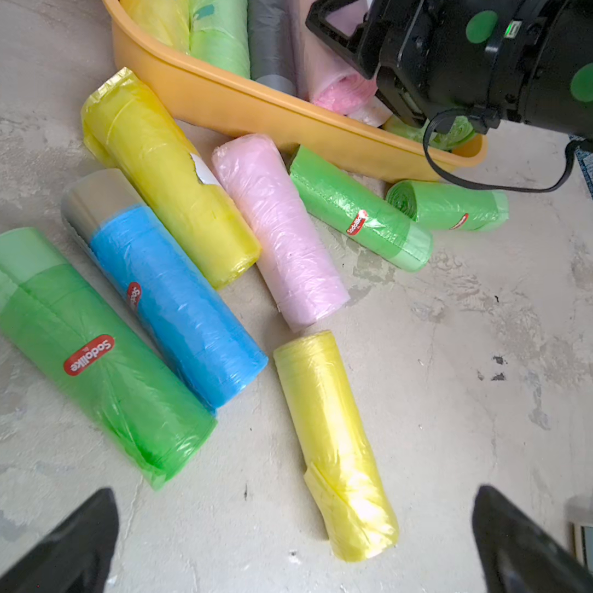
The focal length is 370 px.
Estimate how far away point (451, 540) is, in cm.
29.0
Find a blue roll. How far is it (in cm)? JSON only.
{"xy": [176, 309], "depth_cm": 21.1}
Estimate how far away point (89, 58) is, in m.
0.28
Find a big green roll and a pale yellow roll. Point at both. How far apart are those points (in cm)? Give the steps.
Big green roll: at (85, 350), depth ≈ 18.5 cm
Pale yellow roll: at (335, 447), depth ≈ 23.1 cm
Offset in the image plane ≈ 14.5 cm
Depth offset = 23.1 - 18.5 = 4.6 cm
Total distance = √(offset in the image plane² + depth offset²) = √(14.5² + 4.6²) = 15.2 cm
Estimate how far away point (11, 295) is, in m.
0.18
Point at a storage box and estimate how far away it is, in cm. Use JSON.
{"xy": [245, 109], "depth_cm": 26.2}
